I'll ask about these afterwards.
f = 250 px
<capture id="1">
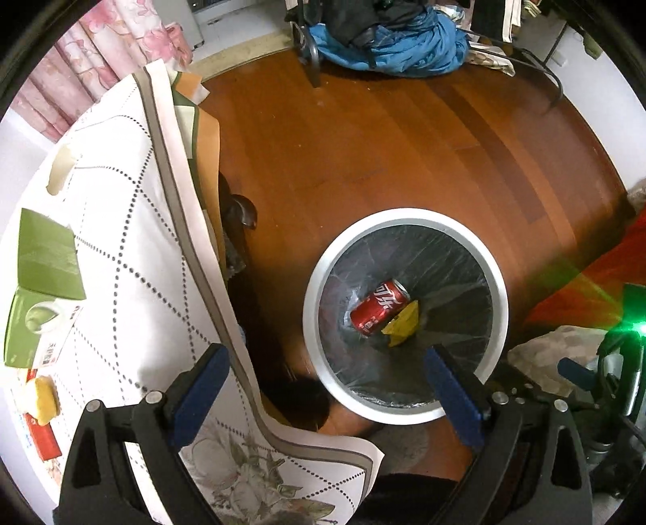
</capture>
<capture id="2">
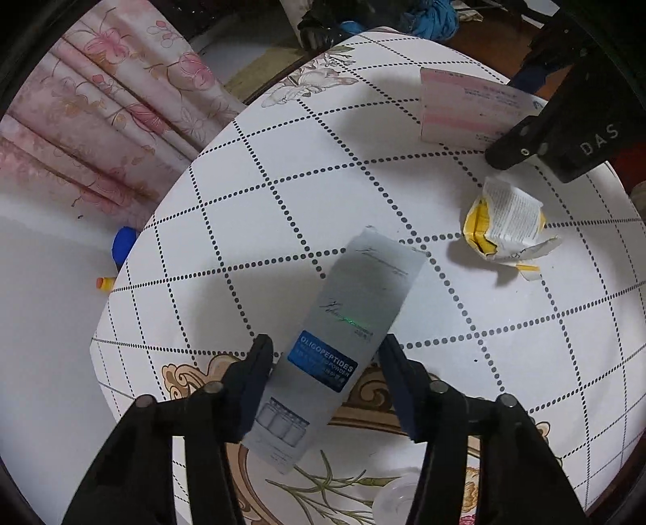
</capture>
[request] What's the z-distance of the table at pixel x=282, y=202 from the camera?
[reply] Approx. 15.8cm.
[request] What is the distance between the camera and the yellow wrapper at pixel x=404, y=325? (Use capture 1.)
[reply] Approx. 43.1cm.
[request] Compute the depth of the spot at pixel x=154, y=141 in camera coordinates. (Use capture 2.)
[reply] Approx. 54.7cm.
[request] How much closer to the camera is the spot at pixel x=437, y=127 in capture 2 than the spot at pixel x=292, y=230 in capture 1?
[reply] 44.5cm.
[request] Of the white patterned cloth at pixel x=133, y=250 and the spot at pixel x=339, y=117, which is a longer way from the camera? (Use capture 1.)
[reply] The spot at pixel x=339, y=117.
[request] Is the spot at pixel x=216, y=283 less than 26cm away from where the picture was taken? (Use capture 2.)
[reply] Yes.
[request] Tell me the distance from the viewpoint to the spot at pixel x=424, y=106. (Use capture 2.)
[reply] Approx. 11.1cm.
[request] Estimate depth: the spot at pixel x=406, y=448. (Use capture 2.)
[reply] Approx. 11.2cm.
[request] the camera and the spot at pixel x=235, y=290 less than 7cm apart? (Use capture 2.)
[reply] No.
